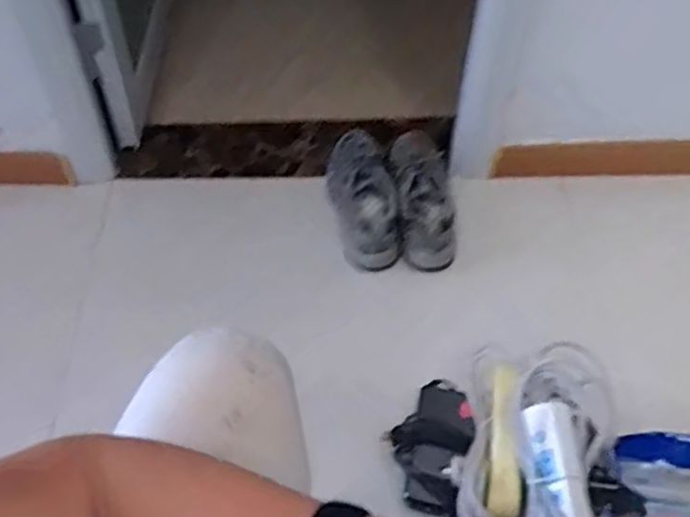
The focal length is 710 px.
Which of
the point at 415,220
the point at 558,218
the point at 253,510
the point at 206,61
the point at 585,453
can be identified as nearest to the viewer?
the point at 253,510

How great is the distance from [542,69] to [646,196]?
304 mm

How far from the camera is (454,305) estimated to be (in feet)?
3.893

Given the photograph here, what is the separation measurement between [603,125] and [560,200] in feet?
0.483

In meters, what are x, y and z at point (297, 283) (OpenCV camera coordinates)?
(-0.079, 0.041, 1.183)

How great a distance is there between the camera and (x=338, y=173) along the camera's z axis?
128.2cm

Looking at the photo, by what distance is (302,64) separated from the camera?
1669 millimetres

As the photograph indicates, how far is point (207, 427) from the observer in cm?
47.2

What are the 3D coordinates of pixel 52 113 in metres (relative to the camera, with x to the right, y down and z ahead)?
(-0.555, -0.276, 1.301)

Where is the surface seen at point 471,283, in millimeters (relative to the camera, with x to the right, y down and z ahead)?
(205, 41, 1199)

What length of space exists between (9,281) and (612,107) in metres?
1.124

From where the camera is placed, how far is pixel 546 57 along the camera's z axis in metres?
1.189

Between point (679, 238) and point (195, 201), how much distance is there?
832 mm

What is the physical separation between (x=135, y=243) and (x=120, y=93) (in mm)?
283

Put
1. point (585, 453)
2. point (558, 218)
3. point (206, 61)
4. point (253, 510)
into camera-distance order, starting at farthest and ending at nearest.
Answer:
1. point (206, 61)
2. point (558, 218)
3. point (585, 453)
4. point (253, 510)

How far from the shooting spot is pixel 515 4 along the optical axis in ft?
3.608

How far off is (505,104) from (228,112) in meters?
0.625

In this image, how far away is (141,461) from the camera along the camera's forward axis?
37.6cm

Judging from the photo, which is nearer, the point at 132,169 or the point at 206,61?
the point at 132,169

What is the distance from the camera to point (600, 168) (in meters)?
1.351

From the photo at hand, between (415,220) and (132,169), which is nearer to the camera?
(415,220)

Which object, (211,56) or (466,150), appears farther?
(211,56)

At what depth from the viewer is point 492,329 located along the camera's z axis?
1167mm
